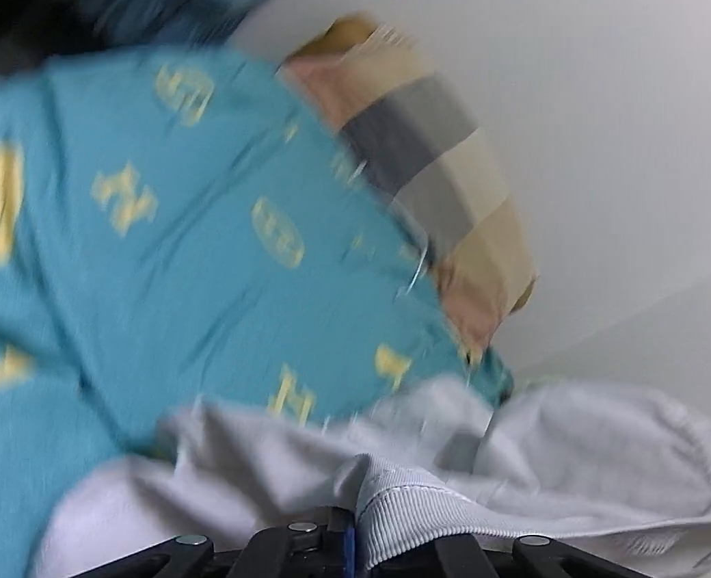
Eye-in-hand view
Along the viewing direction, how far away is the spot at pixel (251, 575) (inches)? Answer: 2.9 in
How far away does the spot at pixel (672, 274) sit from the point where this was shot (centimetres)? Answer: 134.4 cm
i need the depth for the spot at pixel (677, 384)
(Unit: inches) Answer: 43.2 in
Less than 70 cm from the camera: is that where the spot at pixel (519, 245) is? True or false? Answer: false
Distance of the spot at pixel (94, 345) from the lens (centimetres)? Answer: 23.0 cm
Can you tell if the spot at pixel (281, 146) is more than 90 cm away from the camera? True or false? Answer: false
